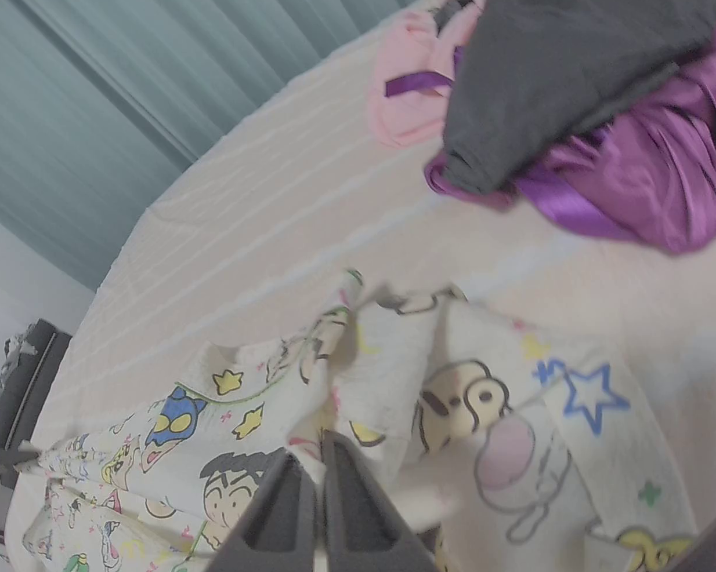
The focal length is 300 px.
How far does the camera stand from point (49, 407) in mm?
481

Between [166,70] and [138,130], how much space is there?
1.115ft

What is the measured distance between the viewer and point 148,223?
2.933ft

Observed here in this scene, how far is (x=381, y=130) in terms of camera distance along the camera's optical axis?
273mm

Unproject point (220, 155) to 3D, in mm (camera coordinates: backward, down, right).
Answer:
(-784, -390, -400)

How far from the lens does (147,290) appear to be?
0.438 m

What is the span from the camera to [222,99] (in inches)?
45.39

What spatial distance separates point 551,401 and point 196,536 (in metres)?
0.183

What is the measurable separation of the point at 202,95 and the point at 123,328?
123.4 cm

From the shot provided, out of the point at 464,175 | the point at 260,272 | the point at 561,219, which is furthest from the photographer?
the point at 260,272

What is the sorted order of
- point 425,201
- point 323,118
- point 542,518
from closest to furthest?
point 542,518
point 425,201
point 323,118

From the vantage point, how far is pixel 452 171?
6.40 inches

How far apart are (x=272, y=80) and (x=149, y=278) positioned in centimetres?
113.2

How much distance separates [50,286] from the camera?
154.5cm

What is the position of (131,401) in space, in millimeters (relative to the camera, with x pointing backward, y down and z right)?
(-256, 128, -240)

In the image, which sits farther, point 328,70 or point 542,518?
point 328,70

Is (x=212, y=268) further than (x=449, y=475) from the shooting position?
Yes

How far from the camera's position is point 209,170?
739mm

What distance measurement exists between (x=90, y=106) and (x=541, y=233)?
6.029ft

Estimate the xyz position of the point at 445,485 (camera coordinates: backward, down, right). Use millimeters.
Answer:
(-102, 75, 36)

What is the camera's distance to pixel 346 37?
1.065m

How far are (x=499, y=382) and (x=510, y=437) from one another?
2.3 centimetres

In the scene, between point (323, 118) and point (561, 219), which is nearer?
point (561, 219)
